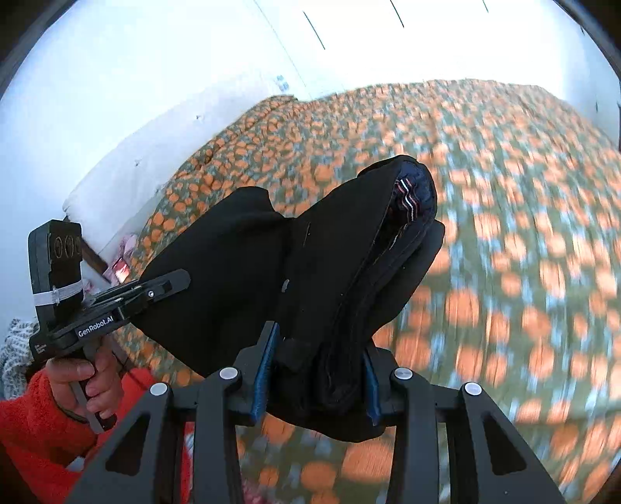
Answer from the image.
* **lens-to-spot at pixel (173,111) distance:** 940 millimeters
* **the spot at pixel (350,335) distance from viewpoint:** 87 millimeters
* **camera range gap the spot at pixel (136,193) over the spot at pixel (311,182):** 224 millimeters
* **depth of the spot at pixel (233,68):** 1211 millimeters
